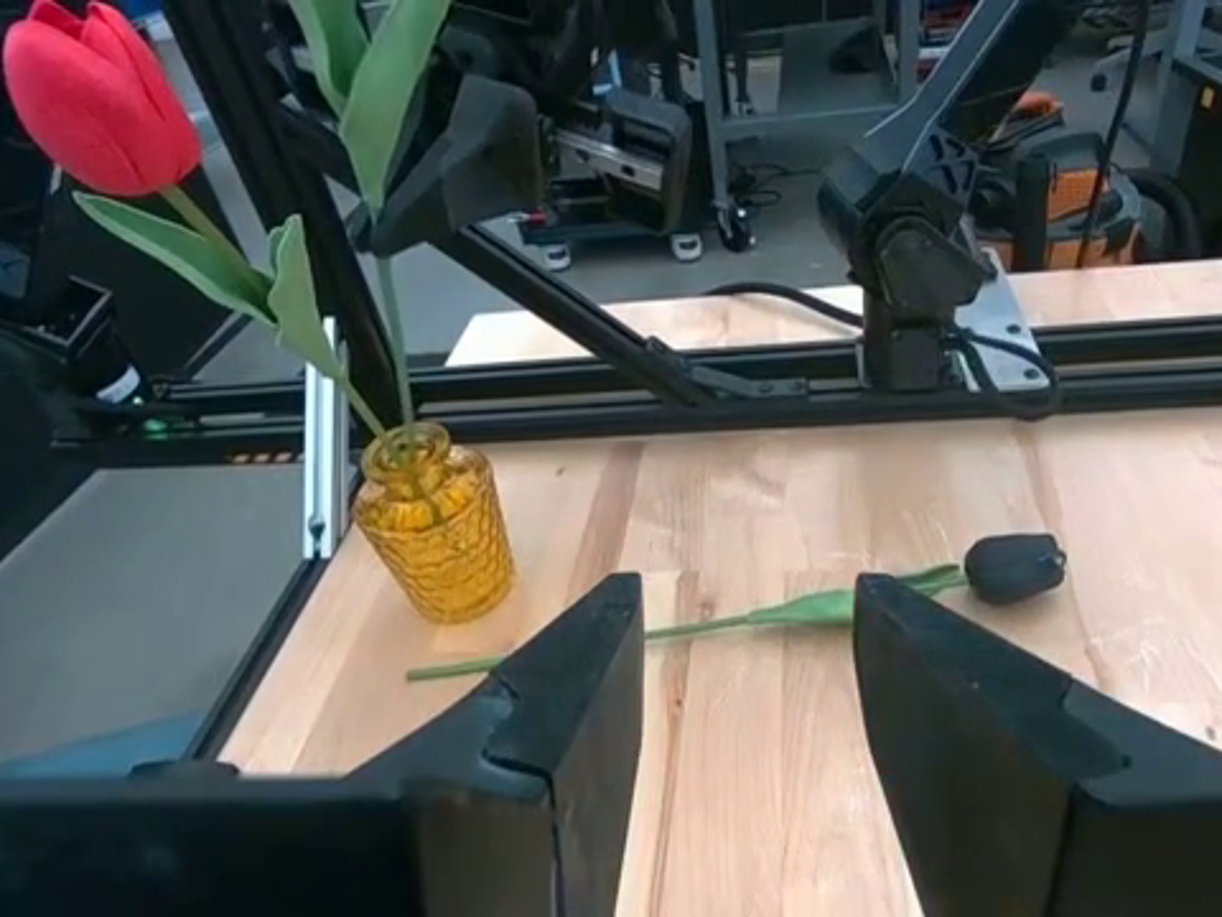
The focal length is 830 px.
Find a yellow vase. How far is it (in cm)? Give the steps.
Location: (431, 523)
Edges: (384, 559), (493, 483)
Apparent span = √((493 - 384)² + (559 - 483)²) = 133 px
True span ≈ 6.6 cm
Depth = focal length · true span / apparent span = 830 · 6.6 / 133 = 41.2 cm
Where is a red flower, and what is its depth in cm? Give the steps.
Location: (92, 98)
Edges: (28, 133), (158, 63)
Apparent span = √((158 - 28)² + (133 - 63)²) = 148 px
True span ≈ 3.6 cm
Depth = focal length · true span / apparent span = 830 · 3.6 / 148 = 20.2 cm
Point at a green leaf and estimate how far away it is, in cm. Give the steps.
Location: (403, 39)
Edges: (351, 86), (409, 105)
Apparent span = √((409 - 351)² + (105 - 86)²) = 61 px
True span ≈ 2.0 cm
Depth = focal length · true span / apparent span = 830 · 2.0 / 61 = 27.2 cm
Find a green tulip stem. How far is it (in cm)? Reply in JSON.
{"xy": [171, 192], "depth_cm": 23.0}
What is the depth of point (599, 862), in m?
0.076
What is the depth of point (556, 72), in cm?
33.6
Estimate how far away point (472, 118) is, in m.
0.319
